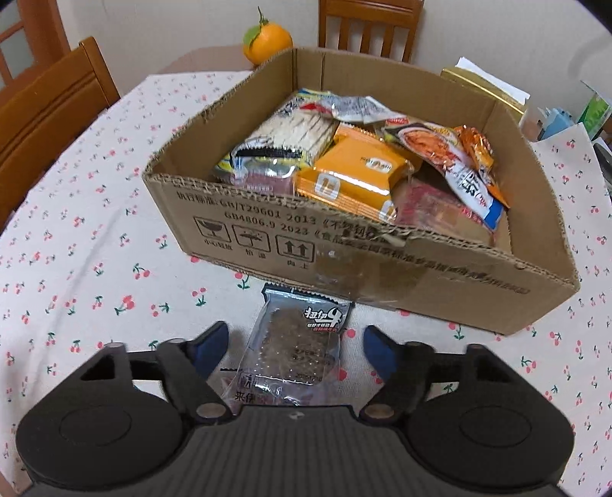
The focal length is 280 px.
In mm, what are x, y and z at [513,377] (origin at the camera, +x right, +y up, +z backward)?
(67, -36, -64)

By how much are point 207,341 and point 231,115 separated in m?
0.171

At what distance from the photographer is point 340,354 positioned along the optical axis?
0.163 meters

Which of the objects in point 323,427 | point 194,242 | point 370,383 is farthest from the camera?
point 194,242

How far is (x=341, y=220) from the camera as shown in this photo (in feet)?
0.387

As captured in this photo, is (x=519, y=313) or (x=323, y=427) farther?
(x=519, y=313)

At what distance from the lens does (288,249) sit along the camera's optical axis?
14.8 centimetres

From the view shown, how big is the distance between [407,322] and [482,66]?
1.232 m

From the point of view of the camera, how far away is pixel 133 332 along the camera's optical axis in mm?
168

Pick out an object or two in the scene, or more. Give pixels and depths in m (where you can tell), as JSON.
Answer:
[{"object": "cherry-print bench", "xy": [96, 268], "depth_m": 0.194}, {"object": "clear snack packet", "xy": [293, 350]}]

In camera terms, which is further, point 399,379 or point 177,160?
point 177,160

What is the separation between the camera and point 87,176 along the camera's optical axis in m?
0.254

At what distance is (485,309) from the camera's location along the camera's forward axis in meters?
0.139

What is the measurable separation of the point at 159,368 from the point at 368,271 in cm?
10.7

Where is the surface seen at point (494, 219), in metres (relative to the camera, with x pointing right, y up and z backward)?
(0.149, 0.032, -0.176)

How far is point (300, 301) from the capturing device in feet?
0.519

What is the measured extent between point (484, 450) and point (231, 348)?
5.90 inches

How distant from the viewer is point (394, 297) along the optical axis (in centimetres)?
15.8
